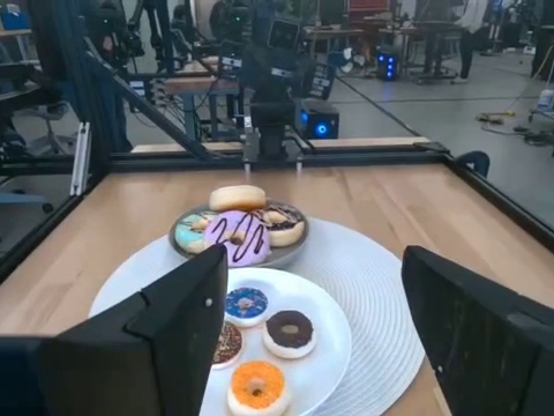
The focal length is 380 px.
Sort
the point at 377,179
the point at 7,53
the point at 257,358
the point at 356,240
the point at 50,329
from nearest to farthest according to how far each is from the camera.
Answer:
the point at 257,358
the point at 50,329
the point at 356,240
the point at 377,179
the point at 7,53

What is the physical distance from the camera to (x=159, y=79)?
74.88 inches

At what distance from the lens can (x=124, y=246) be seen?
52.7cm

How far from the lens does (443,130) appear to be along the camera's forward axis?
3.71 m

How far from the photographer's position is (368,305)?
16.15 inches

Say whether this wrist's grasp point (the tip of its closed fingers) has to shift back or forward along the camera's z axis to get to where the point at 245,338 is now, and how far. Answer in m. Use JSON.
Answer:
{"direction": "forward", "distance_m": 0.247}

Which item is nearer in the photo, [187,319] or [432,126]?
[187,319]

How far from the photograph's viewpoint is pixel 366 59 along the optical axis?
477.9cm

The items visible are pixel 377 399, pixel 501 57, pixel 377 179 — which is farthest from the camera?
pixel 501 57

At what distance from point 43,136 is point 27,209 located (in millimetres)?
1072

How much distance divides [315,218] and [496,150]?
3.21 m

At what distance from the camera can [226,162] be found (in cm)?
78.9

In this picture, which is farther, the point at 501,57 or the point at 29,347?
the point at 501,57

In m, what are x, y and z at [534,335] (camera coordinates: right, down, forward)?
(0.042, 0.021, 0.061)

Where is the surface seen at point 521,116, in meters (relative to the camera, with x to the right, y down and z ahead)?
(2.430, -0.913, 3.704)

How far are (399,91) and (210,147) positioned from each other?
13.993 feet

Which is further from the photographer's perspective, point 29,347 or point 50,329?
point 50,329

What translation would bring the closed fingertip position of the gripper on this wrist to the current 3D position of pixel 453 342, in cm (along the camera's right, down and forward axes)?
(2.8, 1.2, -2.8)

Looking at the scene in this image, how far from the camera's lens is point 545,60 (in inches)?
148.80

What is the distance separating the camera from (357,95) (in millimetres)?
4574

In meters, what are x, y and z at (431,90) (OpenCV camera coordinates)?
(1.914, -1.454, 4.633)

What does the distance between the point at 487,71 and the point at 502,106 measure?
1043 millimetres

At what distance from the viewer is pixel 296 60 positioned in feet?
1.90

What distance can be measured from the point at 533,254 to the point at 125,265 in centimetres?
53.4

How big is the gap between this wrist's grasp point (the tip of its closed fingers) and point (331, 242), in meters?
0.42

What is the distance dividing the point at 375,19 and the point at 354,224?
15.676 ft

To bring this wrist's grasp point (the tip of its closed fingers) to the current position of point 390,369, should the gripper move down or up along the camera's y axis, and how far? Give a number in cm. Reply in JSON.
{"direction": "down", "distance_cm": 12.7}
